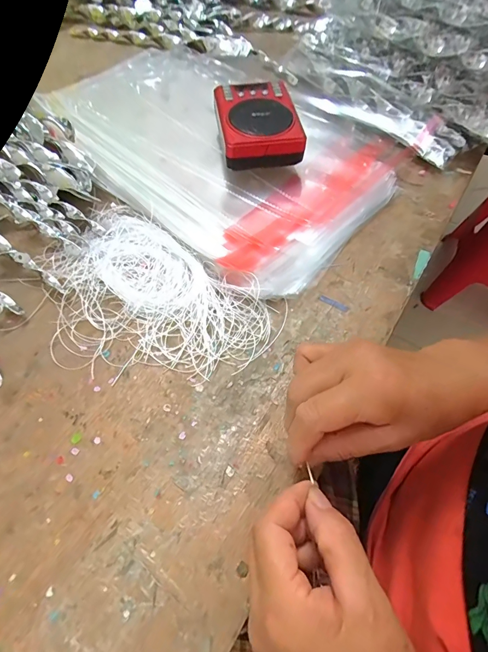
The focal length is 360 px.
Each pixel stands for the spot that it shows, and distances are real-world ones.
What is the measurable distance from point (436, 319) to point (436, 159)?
2.896 ft

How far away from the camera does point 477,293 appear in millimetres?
1104

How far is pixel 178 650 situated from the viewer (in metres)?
0.217

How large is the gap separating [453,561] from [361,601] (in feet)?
0.406

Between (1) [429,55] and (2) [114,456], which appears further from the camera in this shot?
(1) [429,55]

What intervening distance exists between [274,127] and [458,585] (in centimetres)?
43.0

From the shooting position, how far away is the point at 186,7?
617 mm

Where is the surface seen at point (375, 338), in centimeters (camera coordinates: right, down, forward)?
(12.0, 1.2, 32.4)

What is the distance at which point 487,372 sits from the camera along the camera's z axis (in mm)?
226

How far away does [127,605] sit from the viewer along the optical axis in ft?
0.751

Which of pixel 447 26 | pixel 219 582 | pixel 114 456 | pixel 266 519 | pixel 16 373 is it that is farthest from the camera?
pixel 447 26

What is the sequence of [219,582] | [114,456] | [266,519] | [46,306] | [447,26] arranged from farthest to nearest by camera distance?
[447,26], [46,306], [114,456], [219,582], [266,519]

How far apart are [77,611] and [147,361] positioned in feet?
0.577

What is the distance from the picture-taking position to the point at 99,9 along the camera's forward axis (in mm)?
631

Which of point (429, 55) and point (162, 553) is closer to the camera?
point (162, 553)

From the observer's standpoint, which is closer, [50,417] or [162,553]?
[162,553]

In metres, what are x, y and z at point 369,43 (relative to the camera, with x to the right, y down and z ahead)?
(0.166, -0.373, 0.469)

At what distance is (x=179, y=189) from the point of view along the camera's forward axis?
0.401m

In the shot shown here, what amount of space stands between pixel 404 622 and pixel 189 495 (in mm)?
171

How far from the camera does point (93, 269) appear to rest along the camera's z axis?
35.7 cm

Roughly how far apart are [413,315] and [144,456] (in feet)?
3.691

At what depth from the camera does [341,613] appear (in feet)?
0.529

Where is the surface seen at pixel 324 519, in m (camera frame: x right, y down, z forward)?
(0.044, 0.105, 0.192)
